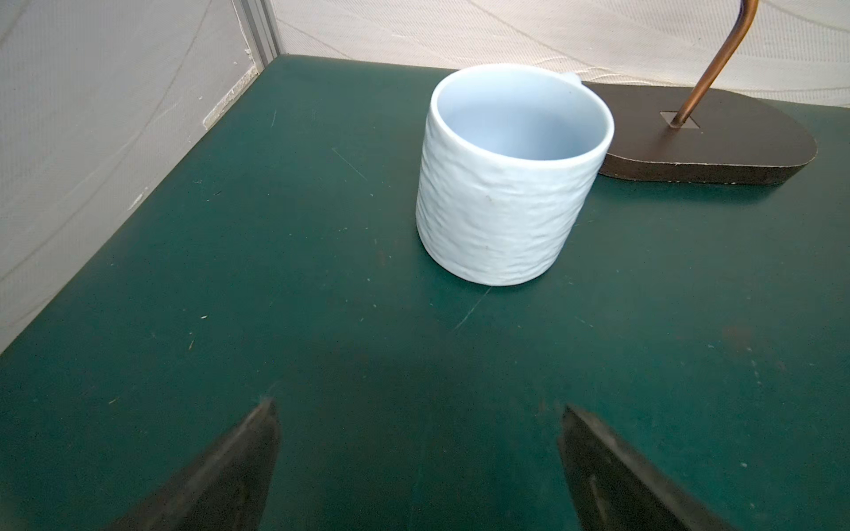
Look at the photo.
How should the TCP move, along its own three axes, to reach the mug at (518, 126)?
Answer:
Right by 2.4 inches, up by 2.8 inches, forward by 5.7 inches.
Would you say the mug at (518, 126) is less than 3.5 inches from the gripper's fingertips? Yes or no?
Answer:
No.
